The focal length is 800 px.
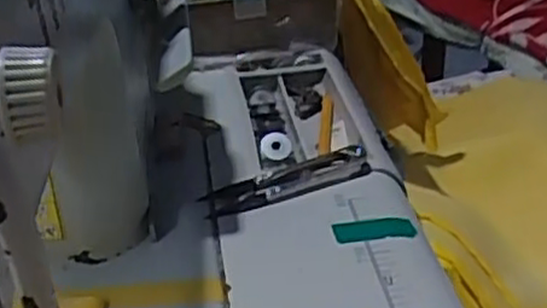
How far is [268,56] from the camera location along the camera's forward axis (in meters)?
0.632

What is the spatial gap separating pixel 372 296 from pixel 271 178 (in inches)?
4.51

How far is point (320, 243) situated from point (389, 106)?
0.371 metres

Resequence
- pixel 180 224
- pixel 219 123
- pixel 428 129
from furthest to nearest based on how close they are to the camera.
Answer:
pixel 428 129
pixel 219 123
pixel 180 224

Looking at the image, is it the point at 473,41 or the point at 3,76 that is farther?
the point at 473,41

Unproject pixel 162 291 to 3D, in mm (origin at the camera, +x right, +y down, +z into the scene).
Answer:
(-56, 69, 399)

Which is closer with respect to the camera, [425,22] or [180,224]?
[180,224]

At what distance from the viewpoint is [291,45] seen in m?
0.641

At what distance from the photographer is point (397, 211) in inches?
18.07

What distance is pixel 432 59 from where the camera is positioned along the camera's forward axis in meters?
1.566

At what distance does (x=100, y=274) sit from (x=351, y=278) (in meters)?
0.130

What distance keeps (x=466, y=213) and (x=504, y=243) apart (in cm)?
4.6

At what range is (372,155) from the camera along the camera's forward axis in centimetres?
49.2

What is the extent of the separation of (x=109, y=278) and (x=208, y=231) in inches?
2.42

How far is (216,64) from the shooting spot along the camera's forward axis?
0.622 metres

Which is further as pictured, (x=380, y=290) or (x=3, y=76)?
(x=380, y=290)

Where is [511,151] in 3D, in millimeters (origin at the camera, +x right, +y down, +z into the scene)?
(282, -3, 952)

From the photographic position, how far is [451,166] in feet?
2.852

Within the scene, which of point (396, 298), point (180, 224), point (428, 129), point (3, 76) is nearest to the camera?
point (3, 76)

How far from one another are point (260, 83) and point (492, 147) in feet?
1.392

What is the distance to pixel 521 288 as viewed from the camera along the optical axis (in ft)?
2.326

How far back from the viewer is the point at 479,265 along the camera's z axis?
2.117 ft

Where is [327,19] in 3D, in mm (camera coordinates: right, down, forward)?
(44, -108, 639)
